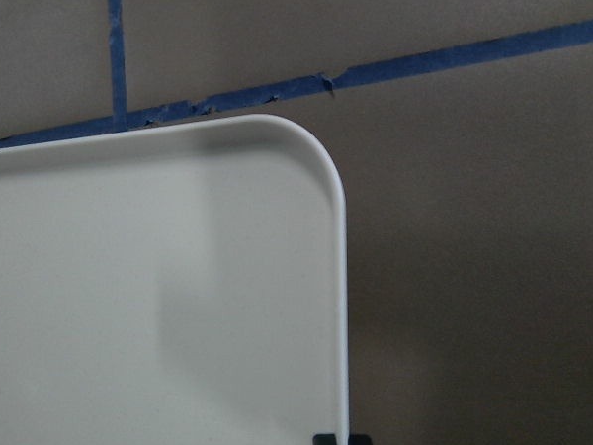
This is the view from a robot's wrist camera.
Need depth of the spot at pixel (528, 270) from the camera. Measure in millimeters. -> 196 millimeters
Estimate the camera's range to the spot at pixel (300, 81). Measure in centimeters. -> 23.4 centimeters
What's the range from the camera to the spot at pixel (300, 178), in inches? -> 8.2 inches
